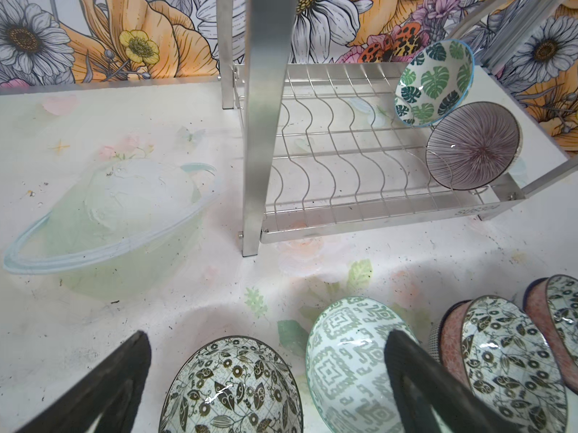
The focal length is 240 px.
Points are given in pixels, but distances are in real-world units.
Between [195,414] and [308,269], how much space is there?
0.188 meters

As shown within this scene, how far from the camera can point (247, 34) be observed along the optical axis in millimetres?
102

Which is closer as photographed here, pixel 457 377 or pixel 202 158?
pixel 457 377

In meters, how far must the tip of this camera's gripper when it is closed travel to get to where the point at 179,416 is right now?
0.190

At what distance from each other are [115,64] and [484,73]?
82.3 centimetres

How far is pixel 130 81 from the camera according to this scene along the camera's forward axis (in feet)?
1.469

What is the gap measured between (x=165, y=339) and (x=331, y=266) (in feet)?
0.714

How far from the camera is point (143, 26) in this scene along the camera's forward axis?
386 millimetres

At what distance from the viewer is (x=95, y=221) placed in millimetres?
305

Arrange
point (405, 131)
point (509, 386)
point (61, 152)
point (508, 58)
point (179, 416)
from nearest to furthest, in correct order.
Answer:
1. point (179, 416)
2. point (509, 386)
3. point (61, 152)
4. point (405, 131)
5. point (508, 58)

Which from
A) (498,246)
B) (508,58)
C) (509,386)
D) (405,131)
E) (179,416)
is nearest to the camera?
(179,416)

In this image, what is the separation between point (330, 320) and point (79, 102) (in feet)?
1.677

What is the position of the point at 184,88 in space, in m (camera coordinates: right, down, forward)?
(-0.198, -0.226, 0.438)

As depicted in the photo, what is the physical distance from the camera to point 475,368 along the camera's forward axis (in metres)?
0.290

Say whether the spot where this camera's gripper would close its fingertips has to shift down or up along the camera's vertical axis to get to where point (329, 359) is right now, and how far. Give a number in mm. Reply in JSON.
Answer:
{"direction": "down", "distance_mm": 99}

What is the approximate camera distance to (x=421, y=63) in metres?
0.430

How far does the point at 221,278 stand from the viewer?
304mm

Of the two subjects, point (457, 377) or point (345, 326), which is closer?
point (457, 377)

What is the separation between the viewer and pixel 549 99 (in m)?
0.604

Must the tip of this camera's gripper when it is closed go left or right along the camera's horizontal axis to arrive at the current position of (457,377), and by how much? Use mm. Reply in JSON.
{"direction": "right", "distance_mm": 157}

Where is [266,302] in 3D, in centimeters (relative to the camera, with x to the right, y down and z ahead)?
(-2.9, 9.9, 30.2)

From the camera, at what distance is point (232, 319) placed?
28.6 cm

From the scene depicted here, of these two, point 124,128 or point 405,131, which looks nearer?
point 124,128

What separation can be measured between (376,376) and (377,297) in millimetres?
85

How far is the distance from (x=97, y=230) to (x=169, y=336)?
0.164m

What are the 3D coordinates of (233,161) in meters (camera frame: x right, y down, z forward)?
(-0.091, -0.083, 0.385)

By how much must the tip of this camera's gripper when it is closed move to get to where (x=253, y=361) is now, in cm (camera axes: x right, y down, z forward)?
(-2.9, 9.0, 15.6)
